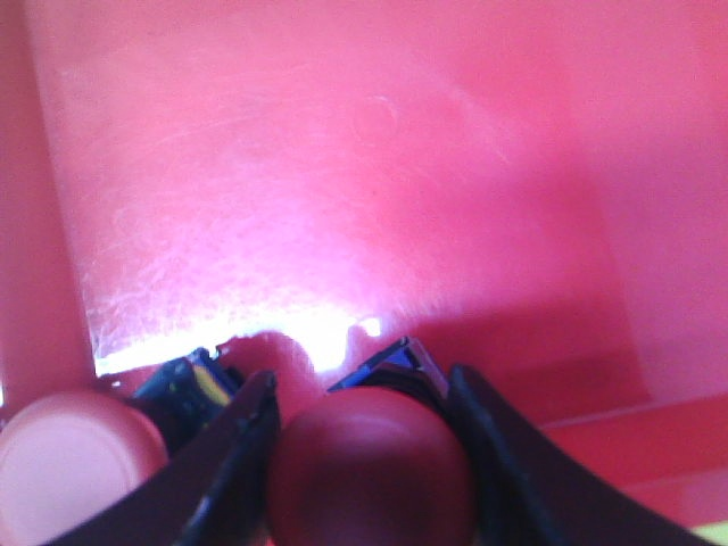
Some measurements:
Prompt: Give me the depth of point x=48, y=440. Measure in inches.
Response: Approximately 4.5 inches.

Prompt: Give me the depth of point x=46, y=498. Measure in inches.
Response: Approximately 4.4 inches.

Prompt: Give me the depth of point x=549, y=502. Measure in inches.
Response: Approximately 2.7 inches.

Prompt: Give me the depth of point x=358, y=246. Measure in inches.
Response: Approximately 7.4 inches.

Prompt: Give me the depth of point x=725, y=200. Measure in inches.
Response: Approximately 7.0 inches.

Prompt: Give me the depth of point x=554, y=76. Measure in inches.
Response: Approximately 7.3 inches.

